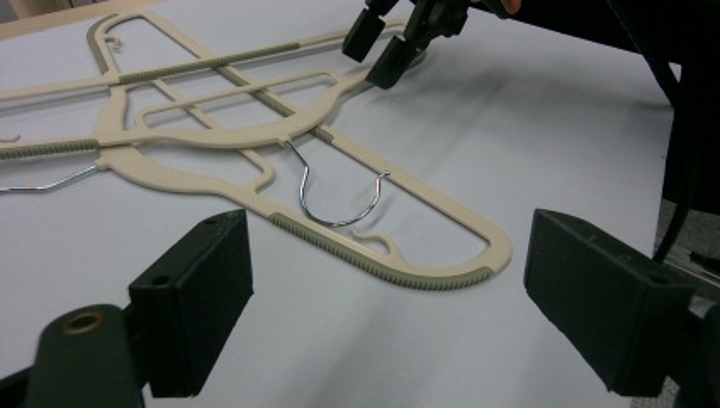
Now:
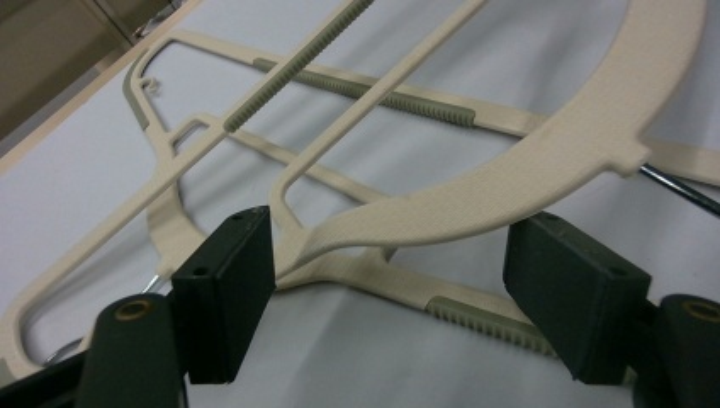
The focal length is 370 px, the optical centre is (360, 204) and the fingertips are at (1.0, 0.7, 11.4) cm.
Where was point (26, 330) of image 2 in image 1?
out of view
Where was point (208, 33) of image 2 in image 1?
[174, 23]
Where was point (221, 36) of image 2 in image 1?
[185, 30]
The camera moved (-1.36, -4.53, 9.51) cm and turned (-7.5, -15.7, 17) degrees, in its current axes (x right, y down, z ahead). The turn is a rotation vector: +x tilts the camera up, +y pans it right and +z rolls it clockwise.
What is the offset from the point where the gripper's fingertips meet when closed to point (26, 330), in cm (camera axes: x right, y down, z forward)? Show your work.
Same point in image 1: out of view, so can't triangulate
Estimated depth ≈ 16.4 cm
Right of the camera ≈ -15.0 cm
Down from the camera ≈ 5.7 cm
From the fingertips = (right, down, depth) − fingertips = (-15.0, 5.7, 16.4) − (1.0, 0.7, 11.4) = (-16.0, 5.0, 5.0) cm
If I closed now, would that point be between the fingertips? no
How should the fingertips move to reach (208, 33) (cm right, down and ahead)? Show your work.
Same point in image 1: (174, 23)
Lens distortion: small
With the camera's turn undone = (174, 23) rotated by (7.5, 15.7, -17) degrees = (232, 30)
Parallax in x = 232 − 208 = 24 px
Pixels from centre = 232 − 360 = -128 px
Depth = (focal length × move right − pixels from centre × move ahead) ÷ parallax = (370 × (-1.36) − (-128) × 9.51) ÷ 24 = (-503.2 − (-1217.28)) ÷ 24 = 714.08 ÷ 24 = 29.8 cm
Right of the camera ≈ -12.4 cm
Down from the camera ≈ -14.0 cm
From the fingertips = (right, down, depth) − fingertips = (-12.4, -14.0, 29.8) − (1.0, 0.7, 11.4) = (-13.4, -14.7, 18.4) cm
If I closed now, would that point be between the fingertips? no
